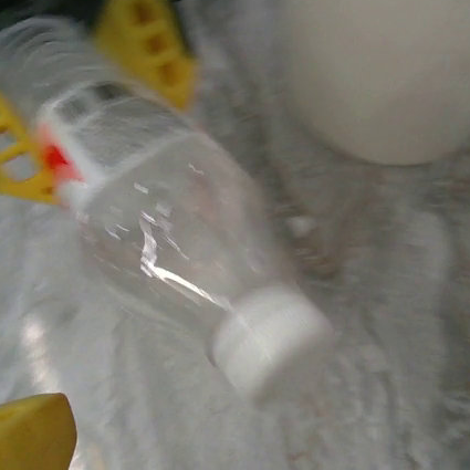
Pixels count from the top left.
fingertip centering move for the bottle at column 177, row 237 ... left: 3.2 cm and up: 2.1 cm
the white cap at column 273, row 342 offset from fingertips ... left: 0.3 cm, up: 0.3 cm and forward: 2.1 cm
